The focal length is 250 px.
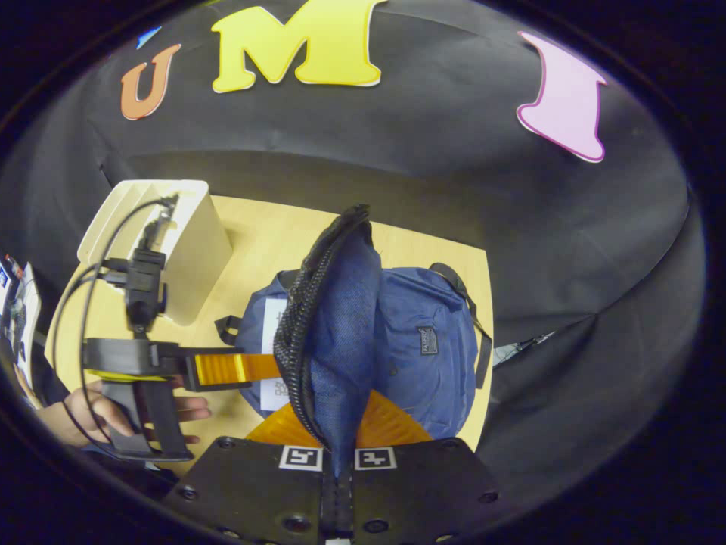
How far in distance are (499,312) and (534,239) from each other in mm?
357

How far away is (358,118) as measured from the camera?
1.172 ft

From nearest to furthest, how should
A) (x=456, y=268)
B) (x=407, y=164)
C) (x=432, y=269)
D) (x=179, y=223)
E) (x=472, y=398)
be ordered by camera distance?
(x=179, y=223), (x=472, y=398), (x=407, y=164), (x=432, y=269), (x=456, y=268)

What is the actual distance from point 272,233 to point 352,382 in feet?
1.764

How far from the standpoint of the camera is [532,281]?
0.588 m

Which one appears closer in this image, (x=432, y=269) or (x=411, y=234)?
(x=432, y=269)

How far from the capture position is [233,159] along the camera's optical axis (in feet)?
1.569

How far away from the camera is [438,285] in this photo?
45.6 cm

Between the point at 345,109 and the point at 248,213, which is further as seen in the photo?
the point at 248,213

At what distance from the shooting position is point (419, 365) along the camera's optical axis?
0.375 metres

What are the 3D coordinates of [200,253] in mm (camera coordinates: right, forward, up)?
(-289, 381, 46)

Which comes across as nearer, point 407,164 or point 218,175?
point 407,164

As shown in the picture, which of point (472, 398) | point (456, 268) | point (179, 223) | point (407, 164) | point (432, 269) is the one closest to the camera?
point (179, 223)

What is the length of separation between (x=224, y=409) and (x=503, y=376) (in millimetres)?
1251

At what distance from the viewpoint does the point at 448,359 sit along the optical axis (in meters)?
0.386

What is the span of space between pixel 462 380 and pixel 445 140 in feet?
1.493

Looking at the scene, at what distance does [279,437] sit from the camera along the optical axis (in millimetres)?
72

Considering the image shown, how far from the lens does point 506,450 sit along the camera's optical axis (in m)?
0.619

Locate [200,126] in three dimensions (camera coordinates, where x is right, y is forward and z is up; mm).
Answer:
(-364, 400, 412)

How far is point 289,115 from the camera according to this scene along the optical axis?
372 mm

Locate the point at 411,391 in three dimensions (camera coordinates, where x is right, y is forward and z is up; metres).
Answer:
(0.081, 0.340, -0.204)

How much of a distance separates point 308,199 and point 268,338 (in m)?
0.392

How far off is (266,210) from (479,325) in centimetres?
60.5
